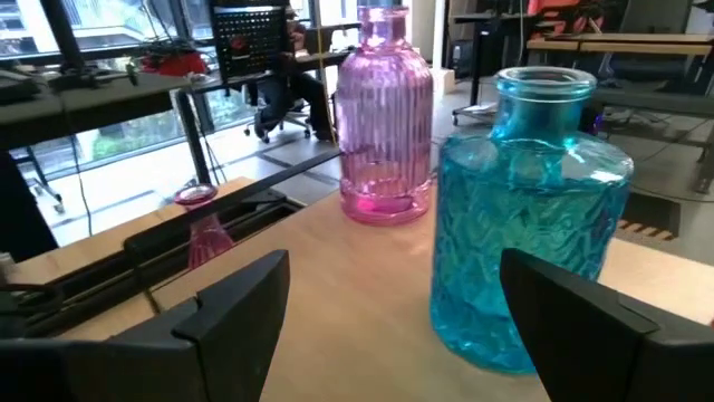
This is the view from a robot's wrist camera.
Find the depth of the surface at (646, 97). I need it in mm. 2386 mm.
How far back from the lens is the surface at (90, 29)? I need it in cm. 262.3 cm.
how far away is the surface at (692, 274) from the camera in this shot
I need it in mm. 189 mm.
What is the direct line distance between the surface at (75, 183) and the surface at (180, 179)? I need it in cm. 75.3 cm.
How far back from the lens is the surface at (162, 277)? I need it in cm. 42.7 cm.
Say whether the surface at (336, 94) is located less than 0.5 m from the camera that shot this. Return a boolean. True
